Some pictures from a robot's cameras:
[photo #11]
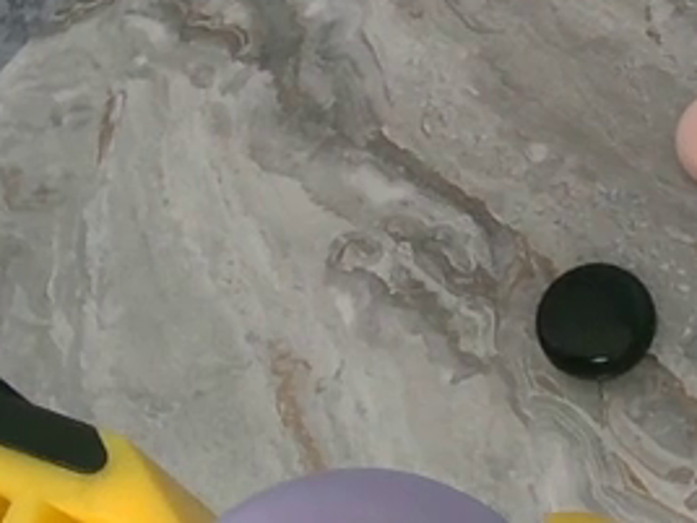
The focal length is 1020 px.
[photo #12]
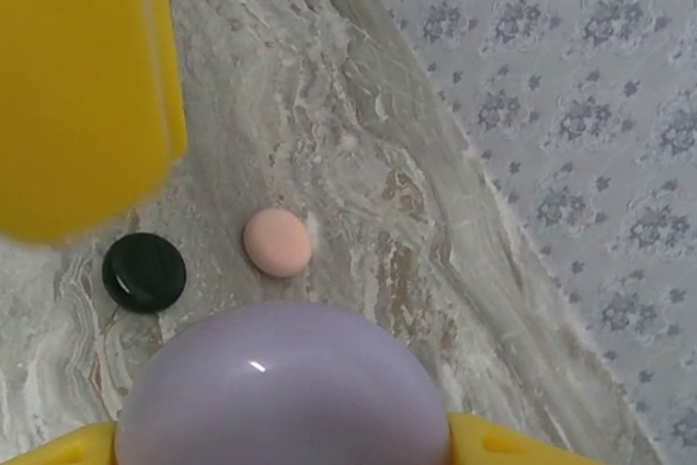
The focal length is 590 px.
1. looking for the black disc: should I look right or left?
Left.
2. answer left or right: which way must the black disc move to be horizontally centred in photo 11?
Left.
